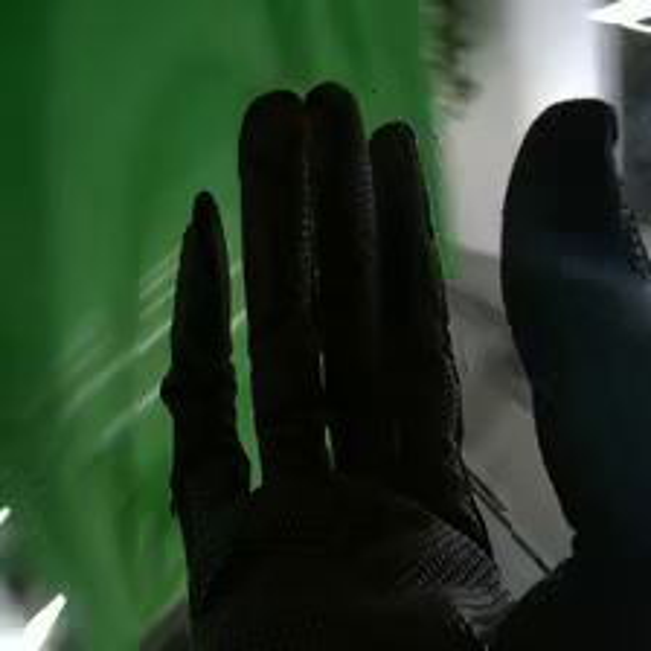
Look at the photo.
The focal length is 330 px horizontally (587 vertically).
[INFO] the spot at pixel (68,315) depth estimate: 106.7 centimetres
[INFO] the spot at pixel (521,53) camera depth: 247.1 centimetres
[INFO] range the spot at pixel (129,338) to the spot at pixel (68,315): 17.9 centimetres
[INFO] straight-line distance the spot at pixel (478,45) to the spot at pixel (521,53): 31.9 centimetres
